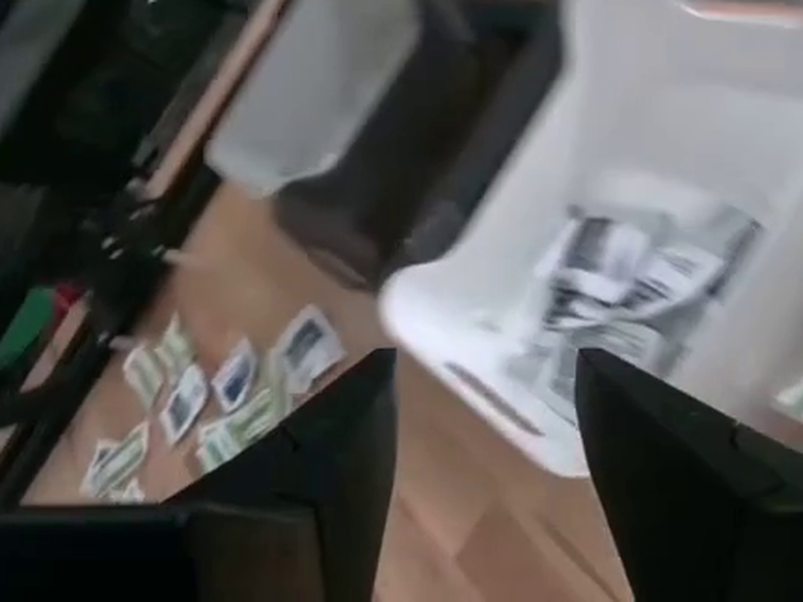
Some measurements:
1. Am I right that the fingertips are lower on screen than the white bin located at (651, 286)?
Yes
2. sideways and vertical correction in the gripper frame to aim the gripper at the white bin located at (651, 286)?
Right 3.2 inches, then down 1.8 inches
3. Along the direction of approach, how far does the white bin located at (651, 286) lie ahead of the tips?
5.9 inches
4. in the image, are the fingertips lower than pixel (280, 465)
No
